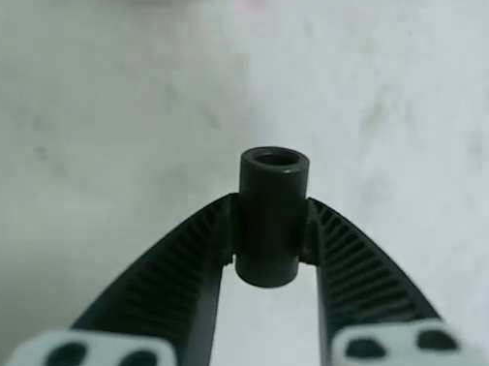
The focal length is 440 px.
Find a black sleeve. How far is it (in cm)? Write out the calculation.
Position in the image: (272, 205)
Edges: (264, 288), (278, 147)
Size in the image = √((278 - 264)² + (288 - 147)²) = 142 px
True size ≈ 4.3 cm
Distance = focal length × true size / size in the image = 440 × 4.3 / 142 = 13.3 cm
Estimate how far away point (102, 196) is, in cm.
17.6
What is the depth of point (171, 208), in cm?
18.0
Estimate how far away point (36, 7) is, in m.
0.164
